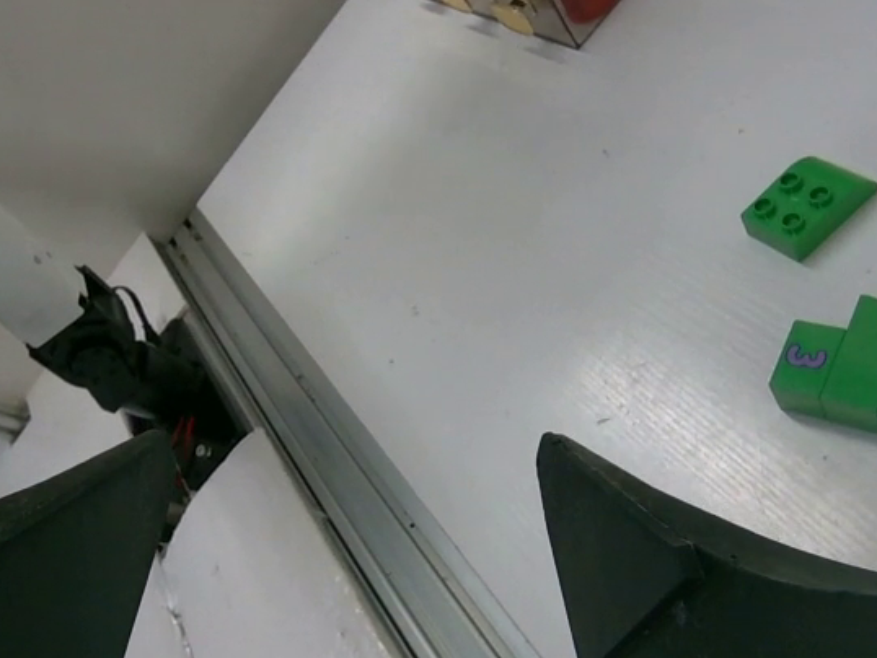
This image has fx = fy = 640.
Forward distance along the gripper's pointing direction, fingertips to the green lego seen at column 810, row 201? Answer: ~17 cm
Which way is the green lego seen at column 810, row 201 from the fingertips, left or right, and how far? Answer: right: 20 cm
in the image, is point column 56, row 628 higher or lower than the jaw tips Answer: lower
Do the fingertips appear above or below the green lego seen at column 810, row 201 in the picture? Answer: below
